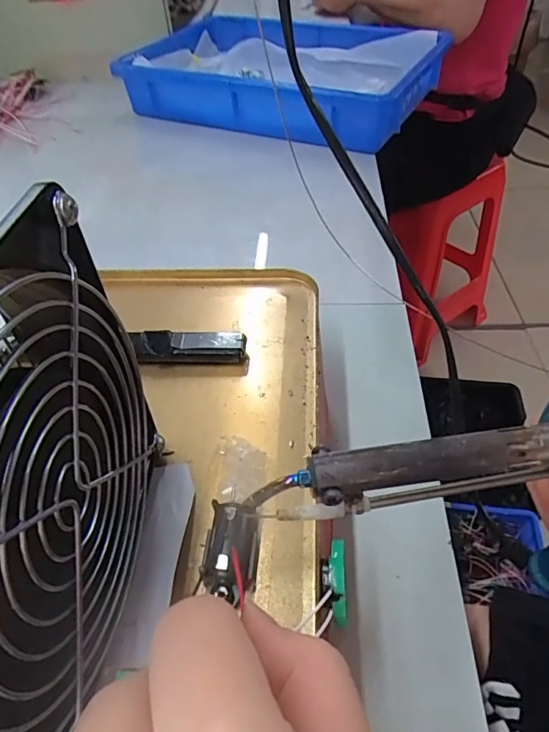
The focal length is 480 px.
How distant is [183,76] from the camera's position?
0.55 m

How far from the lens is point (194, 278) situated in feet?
0.93

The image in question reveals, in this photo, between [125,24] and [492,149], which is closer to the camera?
[125,24]

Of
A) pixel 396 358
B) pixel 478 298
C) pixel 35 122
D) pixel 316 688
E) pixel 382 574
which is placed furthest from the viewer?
pixel 478 298

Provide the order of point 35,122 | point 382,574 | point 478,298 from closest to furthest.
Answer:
point 382,574 → point 35,122 → point 478,298

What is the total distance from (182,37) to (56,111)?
209mm

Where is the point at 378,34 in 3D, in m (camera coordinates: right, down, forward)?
(0.135, -0.431, 0.623)

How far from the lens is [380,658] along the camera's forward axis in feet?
0.67

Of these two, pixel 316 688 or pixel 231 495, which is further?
pixel 231 495

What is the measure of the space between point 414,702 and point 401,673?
10 millimetres

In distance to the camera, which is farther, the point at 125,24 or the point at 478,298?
the point at 478,298

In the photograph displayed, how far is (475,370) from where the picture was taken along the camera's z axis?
1495 mm

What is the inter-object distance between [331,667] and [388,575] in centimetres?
12.3

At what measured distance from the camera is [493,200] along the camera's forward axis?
1.14 metres

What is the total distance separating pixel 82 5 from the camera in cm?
65.6

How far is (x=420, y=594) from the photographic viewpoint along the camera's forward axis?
0.726 ft

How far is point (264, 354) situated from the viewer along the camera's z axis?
24.2cm

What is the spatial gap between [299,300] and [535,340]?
1374 millimetres

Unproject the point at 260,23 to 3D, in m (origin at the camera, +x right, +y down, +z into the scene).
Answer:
(-0.020, -0.495, 0.692)

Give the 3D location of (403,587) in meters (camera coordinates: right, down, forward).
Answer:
(0.060, 0.103, 0.223)

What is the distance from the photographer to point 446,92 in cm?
88.4

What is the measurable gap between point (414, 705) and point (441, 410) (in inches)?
39.01

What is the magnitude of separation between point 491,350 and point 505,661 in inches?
48.88
